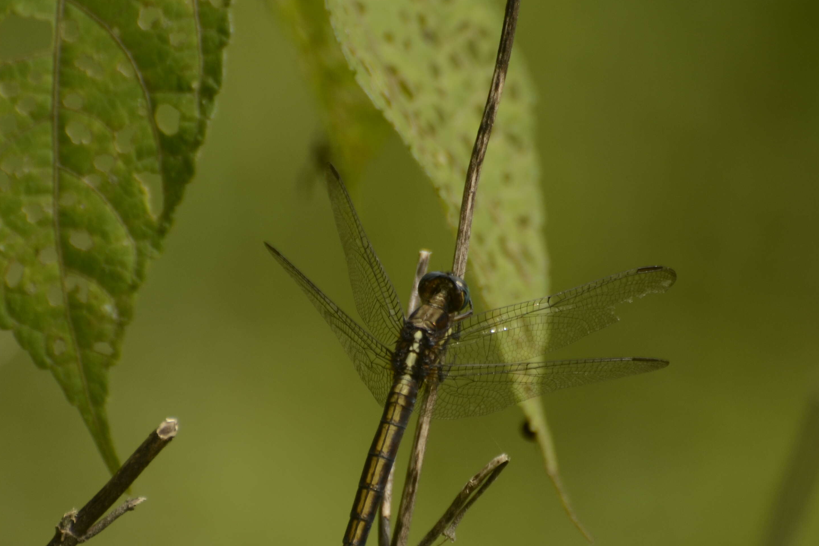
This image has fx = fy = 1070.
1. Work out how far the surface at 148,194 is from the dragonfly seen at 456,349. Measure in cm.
7.1 cm
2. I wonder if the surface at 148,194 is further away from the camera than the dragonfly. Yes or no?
No
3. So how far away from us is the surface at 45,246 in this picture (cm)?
7.2 cm
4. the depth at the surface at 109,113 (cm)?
7.2 cm
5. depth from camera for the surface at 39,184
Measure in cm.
7.2 cm
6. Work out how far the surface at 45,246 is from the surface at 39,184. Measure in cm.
0.4 cm
